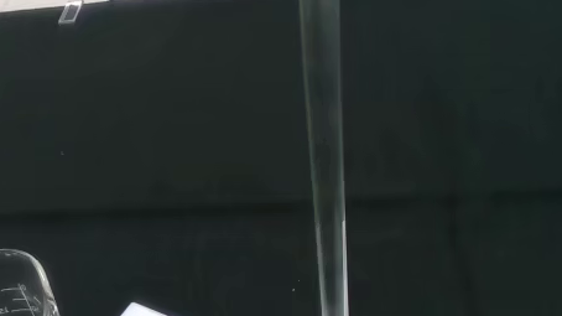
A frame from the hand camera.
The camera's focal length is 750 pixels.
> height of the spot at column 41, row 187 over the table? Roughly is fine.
Measured up from the table, the spot at column 41, row 187 is at 0 cm.
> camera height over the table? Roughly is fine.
The camera is 36 cm above the table.
